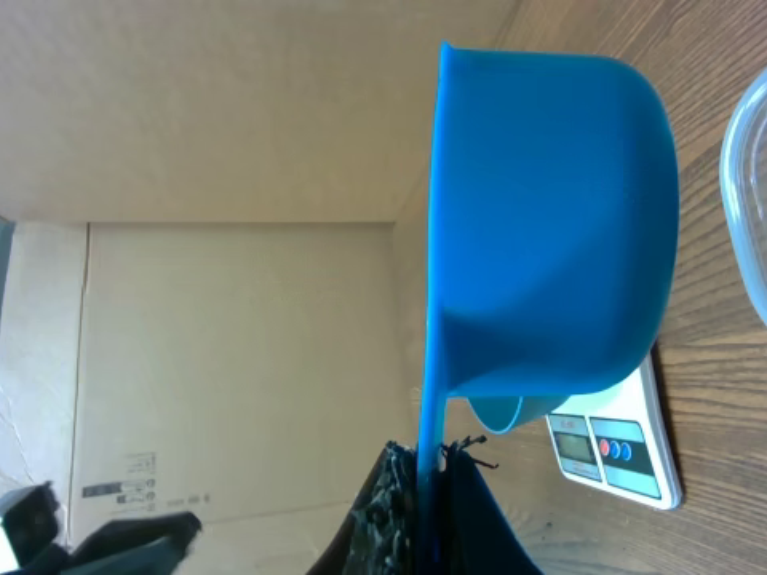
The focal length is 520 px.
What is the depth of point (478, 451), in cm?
75.0
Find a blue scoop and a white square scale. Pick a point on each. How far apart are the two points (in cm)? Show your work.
Blue scoop: pixel (556, 174), depth ≈ 8.8 cm
White square scale: pixel (609, 438), depth ≈ 39.6 cm
Gap in the image plane ≈ 17.5 cm
Depth gap = 39.6 − 8.8 = 30.8 cm
Total distance = √(gap in the image plane² + depth gap²) = √(17.5² + 30.8²) = 35.4 cm
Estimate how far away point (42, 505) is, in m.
0.366
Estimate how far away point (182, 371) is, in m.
1.033
